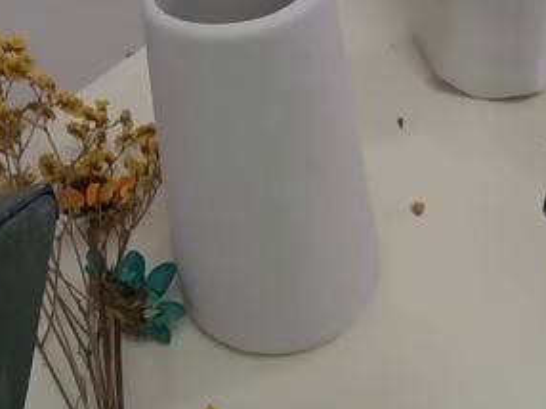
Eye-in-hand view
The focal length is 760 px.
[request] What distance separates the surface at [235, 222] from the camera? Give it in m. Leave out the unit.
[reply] 0.241
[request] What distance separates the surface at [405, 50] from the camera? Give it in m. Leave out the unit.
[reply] 0.404
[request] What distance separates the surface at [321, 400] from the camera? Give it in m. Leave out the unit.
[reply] 0.272
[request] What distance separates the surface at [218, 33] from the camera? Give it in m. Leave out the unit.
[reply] 0.199
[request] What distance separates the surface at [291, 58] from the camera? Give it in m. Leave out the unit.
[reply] 0.207
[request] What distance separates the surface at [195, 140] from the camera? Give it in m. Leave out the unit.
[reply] 0.223
